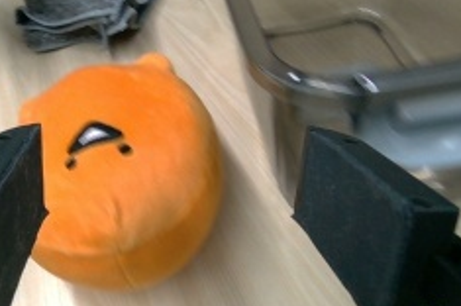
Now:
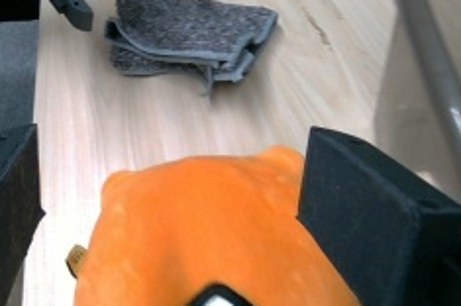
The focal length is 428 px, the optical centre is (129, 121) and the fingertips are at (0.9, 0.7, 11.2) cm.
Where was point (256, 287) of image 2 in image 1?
[121, 119]
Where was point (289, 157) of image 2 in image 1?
[156, 59]
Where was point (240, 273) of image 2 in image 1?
[109, 113]
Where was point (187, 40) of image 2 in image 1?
[80, 6]
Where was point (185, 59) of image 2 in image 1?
[81, 23]
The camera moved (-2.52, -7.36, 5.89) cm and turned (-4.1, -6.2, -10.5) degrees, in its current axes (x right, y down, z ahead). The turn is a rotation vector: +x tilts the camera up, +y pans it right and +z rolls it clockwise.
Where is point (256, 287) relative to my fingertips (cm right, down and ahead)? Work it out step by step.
Same point in image 1: (121, 119)
Lens distortion: small
With the camera's turn undone = (121, 119) rotated by (4.1, 6.2, 10.5) degrees = (171, 91)
Shift in y = 91 - 287 = -196 px
Pixels from centre = 91 - 121 = -30 px
Depth = (focal length * move down - pixels from centre * move ahead) / shift = (428 * (-7.36) - (-30) * 5.89) / (-196) = (-3150.08 - (-176.7)) / (-196) = -2973.38 / (-196) = 15.2 cm
Right of the camera = (x - centre x) * depth / focal length = (256 - 129) * 15.2 / 428 = 4.5 cm
Down from the camera = (y - centre y) * depth / focal length = (287 - 121) * 15.2 / 428 = 5.9 cm
Offset = (right, down, depth) - fingertips = (4.5, 5.9, 15.2) - (0.9, 0.7, 11.2) = (3.6, 5.2, 4.0) cm
Is that point where the fingertips would close? no
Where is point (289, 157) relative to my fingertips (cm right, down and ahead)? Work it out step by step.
Same point in image 1: (156, 59)
Lens distortion: small
With the camera's turn undone = (156, 59) rotated by (4.1, 6.2, 10.5) degrees = (217, 37)
Shift in y = 37 - 157 = -120 px
Pixels from centre = 37 - 121 = -84 px
Depth = (focal length * move down - pixels from centre * move ahead) / shift = (428 * (-7.36) - (-84) * 5.89) / (-120) = (-3150.08 - (-494.76)) / (-120) = -2655.32 / (-120) = 22.1 cm
Right of the camera = (x - centre x) * depth / focal length = (289 - 129) * 22.1 / 428 = 8.3 cm
Down from the camera = (y - centre y) * depth / focal length = (157 - 121) * 22.1 / 428 = 1.9 cm
Offset = (right, down, depth) - fingertips = (8.3, 1.9, 22.1) - (0.9, 0.7, 11.2) = (7.4, 1.2, 10.9) cm
Is that point where the fingertips would close? no
